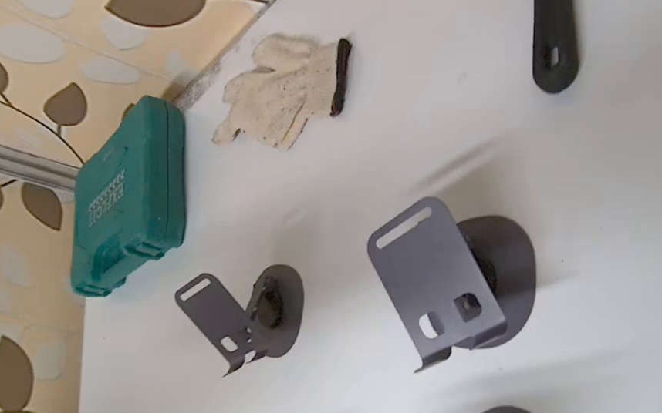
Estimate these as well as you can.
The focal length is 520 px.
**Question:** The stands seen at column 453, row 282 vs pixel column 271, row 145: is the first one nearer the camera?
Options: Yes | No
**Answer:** Yes

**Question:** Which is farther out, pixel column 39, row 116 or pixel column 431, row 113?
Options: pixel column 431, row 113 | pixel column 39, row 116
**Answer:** pixel column 39, row 116

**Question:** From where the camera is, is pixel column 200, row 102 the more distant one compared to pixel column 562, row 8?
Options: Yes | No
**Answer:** Yes

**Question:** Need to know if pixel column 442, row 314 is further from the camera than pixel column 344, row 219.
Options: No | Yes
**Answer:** No

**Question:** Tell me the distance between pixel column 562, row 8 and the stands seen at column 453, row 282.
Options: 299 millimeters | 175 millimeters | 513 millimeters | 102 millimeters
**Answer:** 175 millimeters

